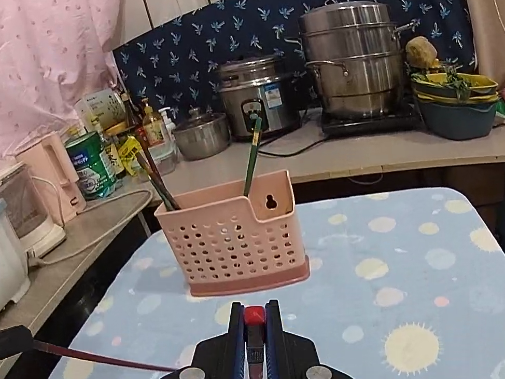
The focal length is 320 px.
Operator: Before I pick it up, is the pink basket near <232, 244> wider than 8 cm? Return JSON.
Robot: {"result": true}
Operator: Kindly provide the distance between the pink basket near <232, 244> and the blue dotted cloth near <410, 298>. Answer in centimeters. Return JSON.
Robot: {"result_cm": 24.2}
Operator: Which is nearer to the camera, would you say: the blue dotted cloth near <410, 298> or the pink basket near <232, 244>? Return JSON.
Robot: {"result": "blue dotted cloth"}
